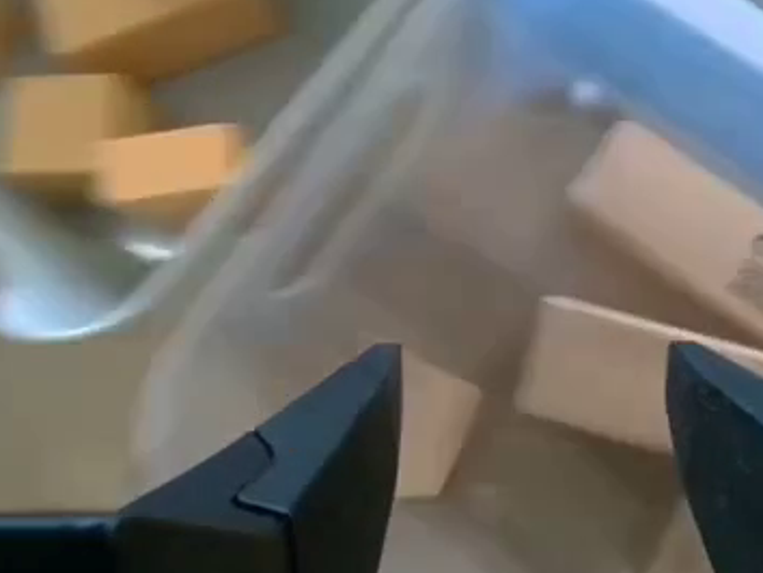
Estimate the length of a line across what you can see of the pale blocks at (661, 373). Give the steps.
Actual size: about 3.0 cm
Edge pixels: (641, 446), (674, 326)
Size in pixels = sqrt((674 - 641)^2 + (446 - 326)^2) = 124 px
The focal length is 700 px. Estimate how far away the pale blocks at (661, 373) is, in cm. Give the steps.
Distance from the camera = focal length * actual size / size in pixels = 700 * 3.0 / 124 = 16.9 cm
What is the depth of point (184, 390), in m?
0.132
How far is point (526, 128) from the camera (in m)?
0.215
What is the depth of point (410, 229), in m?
0.214
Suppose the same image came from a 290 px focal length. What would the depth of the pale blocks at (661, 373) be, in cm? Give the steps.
Distance from the camera = focal length * actual size / size in pixels = 290 * 3.0 / 124 = 7.0 cm
